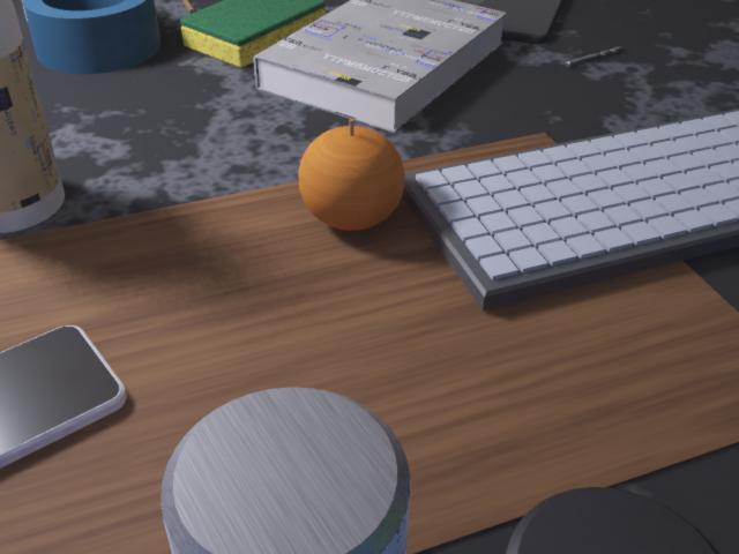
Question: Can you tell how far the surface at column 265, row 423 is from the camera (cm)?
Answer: 25.9

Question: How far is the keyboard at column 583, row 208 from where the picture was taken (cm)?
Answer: 51.4

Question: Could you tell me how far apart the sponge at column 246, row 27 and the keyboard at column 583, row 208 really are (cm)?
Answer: 34.9

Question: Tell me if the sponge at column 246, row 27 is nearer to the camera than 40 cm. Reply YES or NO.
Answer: NO.

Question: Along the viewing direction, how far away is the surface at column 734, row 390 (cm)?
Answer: 42.1

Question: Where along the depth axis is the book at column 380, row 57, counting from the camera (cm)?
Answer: 65.6

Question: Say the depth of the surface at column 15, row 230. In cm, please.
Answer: 52.1

